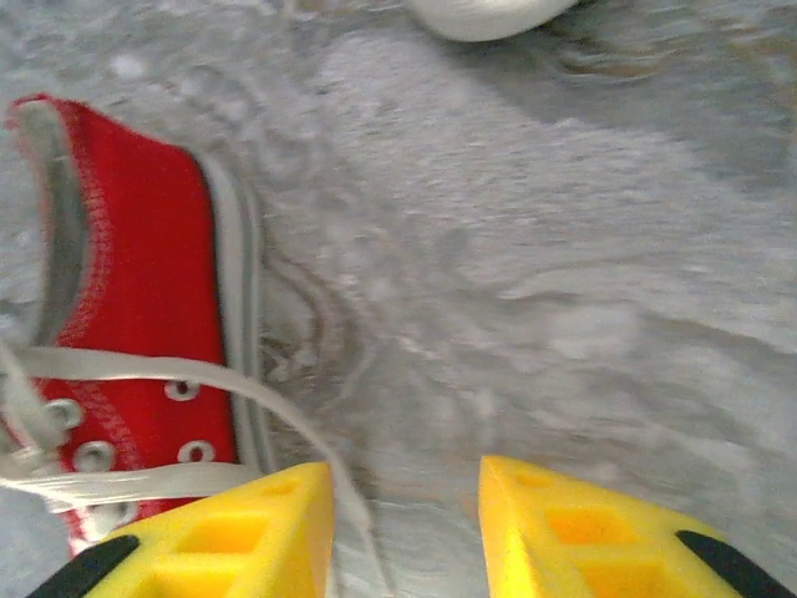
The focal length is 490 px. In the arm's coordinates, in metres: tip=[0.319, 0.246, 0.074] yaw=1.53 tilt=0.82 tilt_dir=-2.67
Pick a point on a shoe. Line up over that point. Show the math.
Shoe: at (455, 19)
Spot straight below the gripper: (495, 462)
Offset right in the image ~ 0.008 m, ignoring height (the point only appears left of the landing spot because of the viewpoint)
Offset up in the image ~ 0.126 m
Image right, in the arm's axes = (cos(yaw), sin(yaw)) = (cos(1.53), sin(1.53)) = (0.041, 0.999)
Image up, in the arm's axes = (-sin(yaw), cos(yaw)) = (-0.999, 0.041)
Move = offset right * image right + offset up * image up = 0.008 * (0.041, 0.999) + 0.126 * (-0.999, 0.041) = (-0.126, 0.013) m
New position = tip + move = (0.319, 0.246) + (-0.126, 0.013) = (0.193, 0.259) m
Distance to move = sqrt((-0.126)**2 + 0.013**2) = 0.127 m
Lined up before the move (within 0.02 m)? 0.127 >= 0.02, so no
